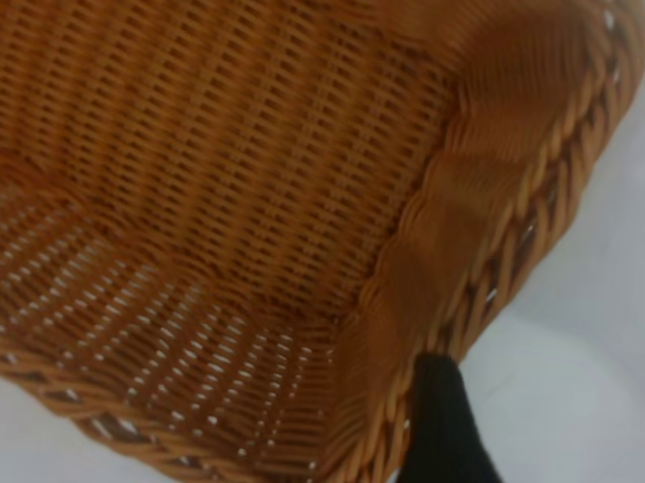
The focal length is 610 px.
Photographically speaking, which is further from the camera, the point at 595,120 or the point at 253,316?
the point at 253,316

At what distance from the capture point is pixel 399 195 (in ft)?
0.823

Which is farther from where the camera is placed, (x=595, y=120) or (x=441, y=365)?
(x=595, y=120)

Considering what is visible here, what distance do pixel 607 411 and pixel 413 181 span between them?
0.128 m

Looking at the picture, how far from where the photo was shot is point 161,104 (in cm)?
26.2

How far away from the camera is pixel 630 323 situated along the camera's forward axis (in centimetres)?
25.5

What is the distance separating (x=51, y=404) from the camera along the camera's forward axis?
0.200 metres

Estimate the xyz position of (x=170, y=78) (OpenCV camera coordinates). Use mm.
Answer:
(-62, -71, 260)

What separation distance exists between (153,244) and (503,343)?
159mm

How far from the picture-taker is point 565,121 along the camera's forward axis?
0.533 feet

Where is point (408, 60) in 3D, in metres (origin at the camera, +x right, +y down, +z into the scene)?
(0.036, -0.073, 0.242)

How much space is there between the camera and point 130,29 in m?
0.258

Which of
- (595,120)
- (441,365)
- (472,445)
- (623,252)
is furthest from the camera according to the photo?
(623,252)

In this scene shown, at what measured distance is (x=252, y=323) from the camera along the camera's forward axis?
264 mm

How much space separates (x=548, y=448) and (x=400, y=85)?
6.64 inches

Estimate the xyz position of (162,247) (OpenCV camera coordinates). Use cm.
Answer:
(-6.8, 0.0, 27.1)

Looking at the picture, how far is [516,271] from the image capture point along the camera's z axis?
16.1cm

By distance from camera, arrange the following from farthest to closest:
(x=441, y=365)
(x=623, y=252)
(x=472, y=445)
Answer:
1. (x=623, y=252)
2. (x=441, y=365)
3. (x=472, y=445)

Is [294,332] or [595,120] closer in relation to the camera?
[595,120]

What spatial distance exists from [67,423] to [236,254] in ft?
0.420

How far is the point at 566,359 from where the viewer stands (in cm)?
26.2

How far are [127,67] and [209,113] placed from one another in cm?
3.9

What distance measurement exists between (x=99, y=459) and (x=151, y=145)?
15.9cm
